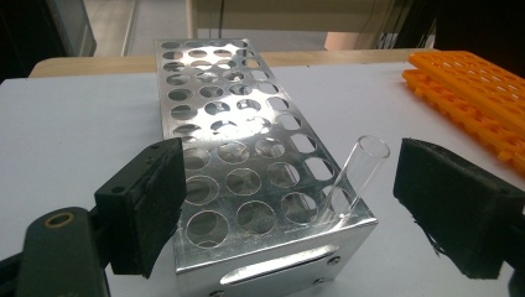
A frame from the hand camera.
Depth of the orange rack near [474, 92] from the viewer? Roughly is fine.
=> 32 cm
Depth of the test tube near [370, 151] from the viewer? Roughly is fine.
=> 11 cm
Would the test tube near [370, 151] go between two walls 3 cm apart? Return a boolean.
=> true
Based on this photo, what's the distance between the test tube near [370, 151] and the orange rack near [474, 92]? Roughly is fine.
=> 31 cm
